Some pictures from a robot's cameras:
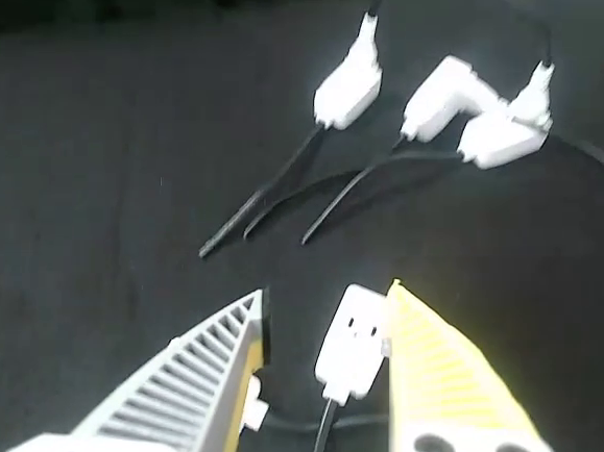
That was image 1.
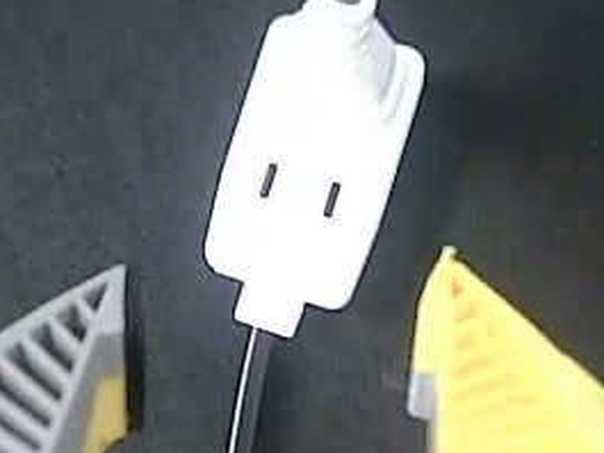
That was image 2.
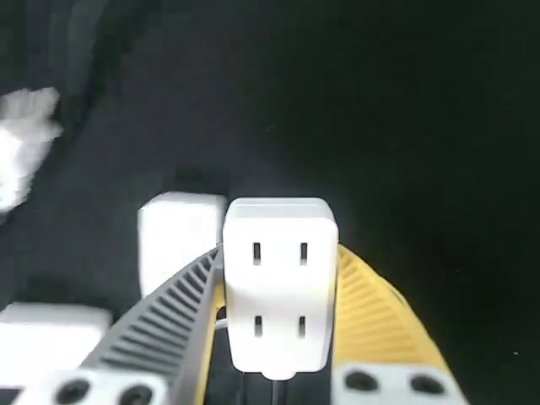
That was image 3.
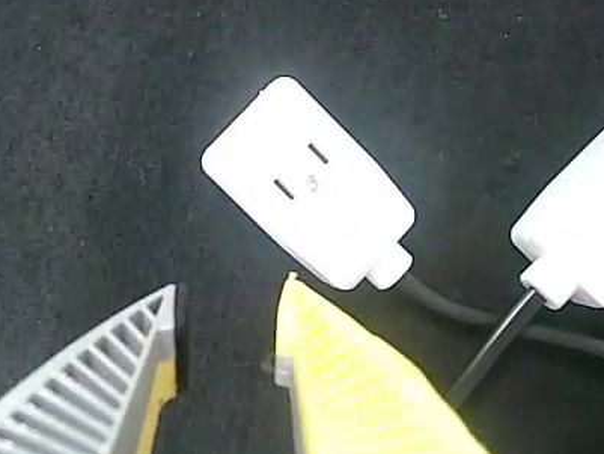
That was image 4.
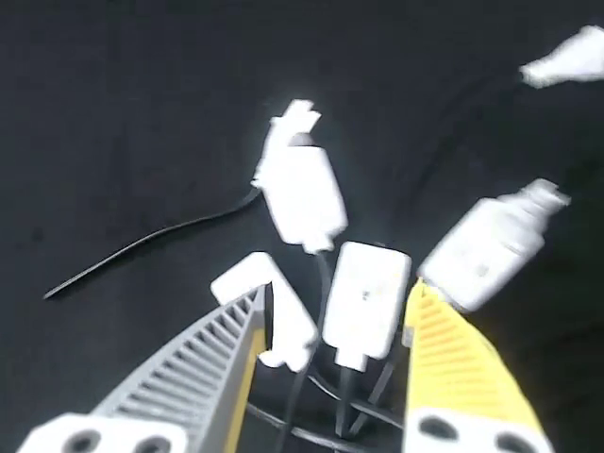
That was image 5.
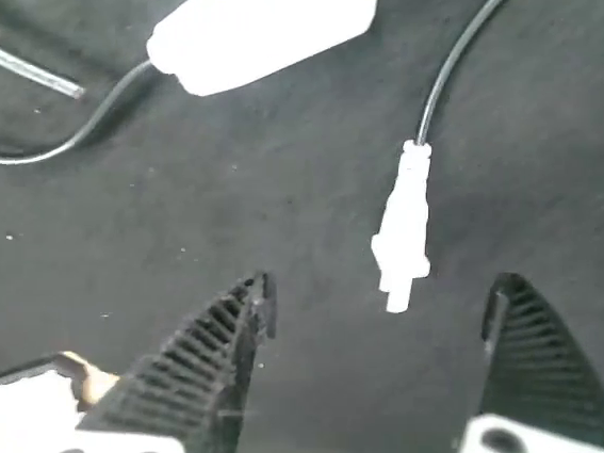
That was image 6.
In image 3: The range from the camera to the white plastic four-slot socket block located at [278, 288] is 4.5 inches.
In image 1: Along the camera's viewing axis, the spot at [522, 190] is 10.9 inches out.
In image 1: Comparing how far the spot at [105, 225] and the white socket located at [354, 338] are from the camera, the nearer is the white socket located at [354, 338].
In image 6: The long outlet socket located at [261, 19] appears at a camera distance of 4.3 inches.
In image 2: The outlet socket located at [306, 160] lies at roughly 6.9 inches from the camera.
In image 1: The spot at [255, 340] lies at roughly 4.4 inches from the camera.
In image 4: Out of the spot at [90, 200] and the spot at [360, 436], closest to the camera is the spot at [360, 436].
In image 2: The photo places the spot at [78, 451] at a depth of 4.1 inches.
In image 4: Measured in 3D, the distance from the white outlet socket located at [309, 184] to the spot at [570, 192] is 2.4 inches.
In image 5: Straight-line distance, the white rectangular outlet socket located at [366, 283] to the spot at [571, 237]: 4.1 inches.
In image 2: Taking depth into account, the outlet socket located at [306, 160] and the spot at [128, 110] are 1.7 inches apart.
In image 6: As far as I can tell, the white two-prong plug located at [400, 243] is 5.9 inches from the camera.
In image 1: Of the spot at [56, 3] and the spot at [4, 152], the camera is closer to the spot at [4, 152].
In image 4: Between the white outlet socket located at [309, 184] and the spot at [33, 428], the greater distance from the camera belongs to the white outlet socket located at [309, 184].
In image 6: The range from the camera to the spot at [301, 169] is 6.1 inches.
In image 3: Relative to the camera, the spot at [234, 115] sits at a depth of 6.4 inches.
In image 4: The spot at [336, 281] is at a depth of 6.4 inches.
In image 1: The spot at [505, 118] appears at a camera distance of 11.3 inches.
